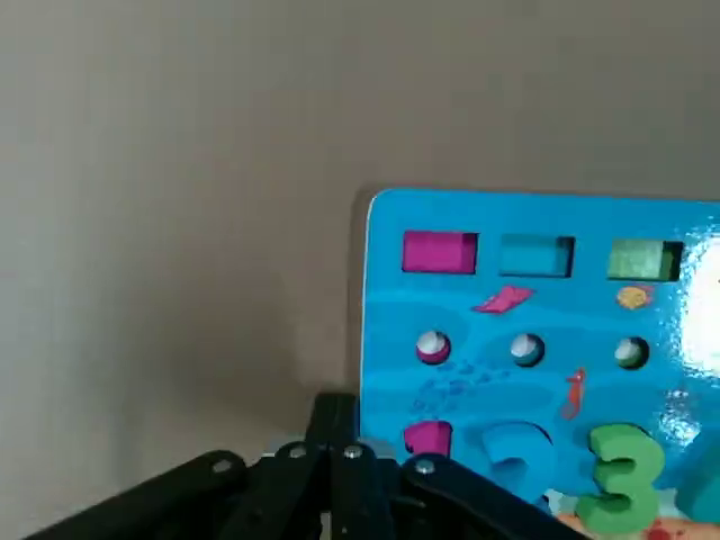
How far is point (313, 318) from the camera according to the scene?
0.488 feet

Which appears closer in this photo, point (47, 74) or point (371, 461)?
point (371, 461)

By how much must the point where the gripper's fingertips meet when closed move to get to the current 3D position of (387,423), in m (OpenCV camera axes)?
(0.017, -0.001, -0.008)

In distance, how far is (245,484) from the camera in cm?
10.2

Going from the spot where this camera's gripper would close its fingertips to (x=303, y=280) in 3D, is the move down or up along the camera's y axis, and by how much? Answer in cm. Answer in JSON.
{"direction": "up", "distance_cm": 4.9}

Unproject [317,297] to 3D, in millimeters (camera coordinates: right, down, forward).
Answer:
(-15, 7, 148)

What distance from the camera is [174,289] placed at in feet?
0.478

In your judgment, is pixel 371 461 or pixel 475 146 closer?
pixel 371 461

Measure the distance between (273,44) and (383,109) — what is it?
39mm

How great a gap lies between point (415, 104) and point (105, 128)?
0.325 ft

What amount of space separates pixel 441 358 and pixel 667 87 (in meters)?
0.114

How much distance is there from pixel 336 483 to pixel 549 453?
3.52 inches

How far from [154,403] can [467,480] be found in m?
0.111

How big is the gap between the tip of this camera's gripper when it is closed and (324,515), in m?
0.037

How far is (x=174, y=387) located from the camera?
15.1 cm

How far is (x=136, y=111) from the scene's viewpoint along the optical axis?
5.40 inches

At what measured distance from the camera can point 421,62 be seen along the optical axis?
13.6 centimetres

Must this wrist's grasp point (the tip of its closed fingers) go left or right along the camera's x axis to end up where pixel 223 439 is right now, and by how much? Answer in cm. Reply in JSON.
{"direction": "left", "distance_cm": 4.1}

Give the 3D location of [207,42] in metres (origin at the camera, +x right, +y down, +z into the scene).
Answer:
(-0.048, -0.073, 0.134)

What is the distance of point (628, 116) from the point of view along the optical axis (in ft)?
0.458

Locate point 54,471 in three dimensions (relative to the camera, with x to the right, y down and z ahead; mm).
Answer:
(-110, 70, 155)

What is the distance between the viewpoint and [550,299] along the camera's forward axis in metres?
0.144

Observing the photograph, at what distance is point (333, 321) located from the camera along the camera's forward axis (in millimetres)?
149

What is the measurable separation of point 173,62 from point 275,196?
0.169ft

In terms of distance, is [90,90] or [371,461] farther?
[90,90]
